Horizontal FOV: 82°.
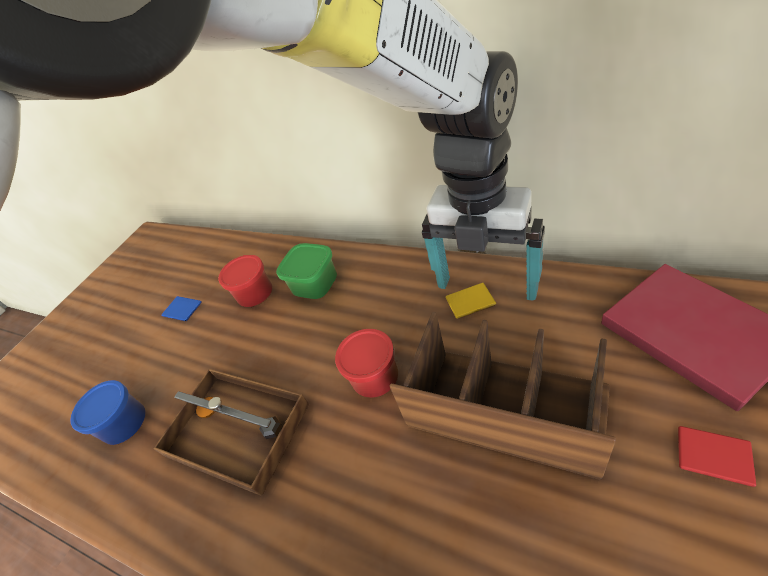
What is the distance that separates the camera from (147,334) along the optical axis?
0.738m

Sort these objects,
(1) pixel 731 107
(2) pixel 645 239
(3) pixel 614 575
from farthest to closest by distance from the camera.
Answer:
(2) pixel 645 239, (1) pixel 731 107, (3) pixel 614 575

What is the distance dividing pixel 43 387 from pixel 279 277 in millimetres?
428

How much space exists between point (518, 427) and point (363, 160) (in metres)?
0.450

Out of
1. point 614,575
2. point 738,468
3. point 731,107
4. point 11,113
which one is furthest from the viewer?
point 731,107

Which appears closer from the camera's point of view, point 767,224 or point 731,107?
point 731,107

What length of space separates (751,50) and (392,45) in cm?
37.8

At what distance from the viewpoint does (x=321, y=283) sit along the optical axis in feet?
2.247

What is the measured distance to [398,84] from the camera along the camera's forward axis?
0.287m

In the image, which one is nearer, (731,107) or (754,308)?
(731,107)

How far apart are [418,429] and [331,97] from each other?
18.06 inches

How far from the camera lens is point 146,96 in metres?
0.748

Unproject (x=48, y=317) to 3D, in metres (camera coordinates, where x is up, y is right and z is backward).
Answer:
(-0.056, -0.640, -0.836)

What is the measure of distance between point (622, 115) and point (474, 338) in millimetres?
313

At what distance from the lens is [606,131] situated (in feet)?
1.678

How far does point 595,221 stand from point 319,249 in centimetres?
40.9

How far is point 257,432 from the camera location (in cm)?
55.8

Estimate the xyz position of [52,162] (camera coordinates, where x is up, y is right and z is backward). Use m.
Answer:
(0.294, -0.776, -1.026)

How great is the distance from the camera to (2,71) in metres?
0.112

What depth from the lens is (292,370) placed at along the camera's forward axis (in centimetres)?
61.6

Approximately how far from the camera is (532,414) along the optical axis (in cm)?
46.0

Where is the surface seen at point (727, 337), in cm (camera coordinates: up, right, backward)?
(-5.5, 37.9, -48.3)

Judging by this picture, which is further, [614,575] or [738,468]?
[738,468]
